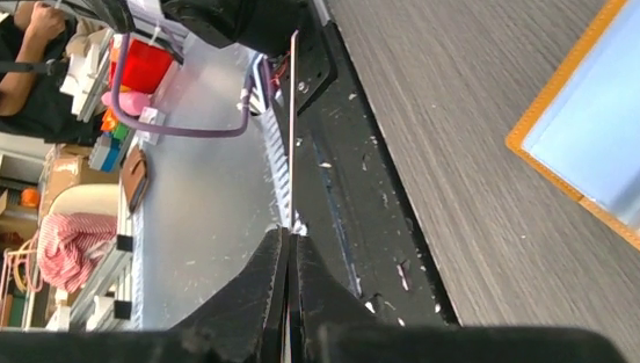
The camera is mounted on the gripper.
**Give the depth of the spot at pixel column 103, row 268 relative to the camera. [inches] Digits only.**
32.2

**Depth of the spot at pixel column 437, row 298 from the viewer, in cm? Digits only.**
31.0

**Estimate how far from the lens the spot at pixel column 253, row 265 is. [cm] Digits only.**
11.0

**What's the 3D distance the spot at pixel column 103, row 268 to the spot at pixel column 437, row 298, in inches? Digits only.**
26.4

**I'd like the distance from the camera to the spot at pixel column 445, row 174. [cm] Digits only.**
32.8

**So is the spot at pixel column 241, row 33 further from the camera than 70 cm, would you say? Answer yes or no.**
No.

